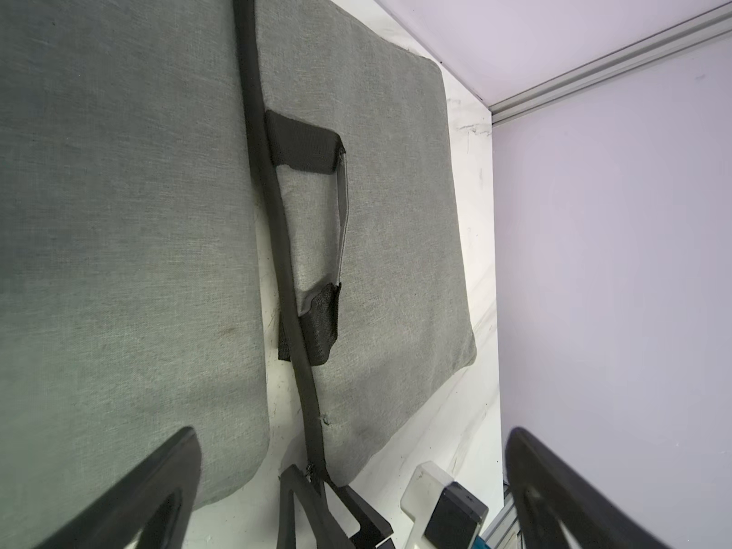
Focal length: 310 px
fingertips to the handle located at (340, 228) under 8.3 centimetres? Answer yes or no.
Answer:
no
